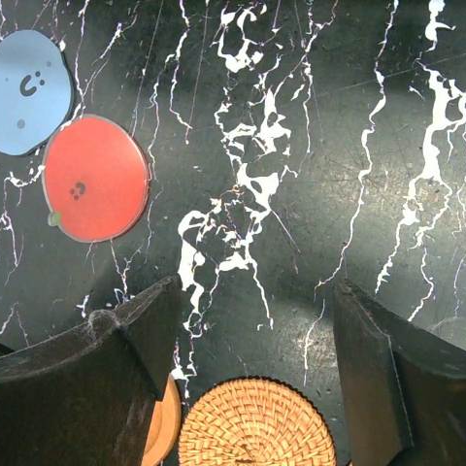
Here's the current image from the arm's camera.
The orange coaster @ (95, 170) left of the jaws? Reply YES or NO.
YES.
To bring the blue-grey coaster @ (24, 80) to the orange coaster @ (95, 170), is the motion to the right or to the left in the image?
Right.
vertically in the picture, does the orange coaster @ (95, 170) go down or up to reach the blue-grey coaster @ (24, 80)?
Up.
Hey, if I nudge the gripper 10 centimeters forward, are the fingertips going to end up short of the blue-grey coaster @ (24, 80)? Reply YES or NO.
YES.
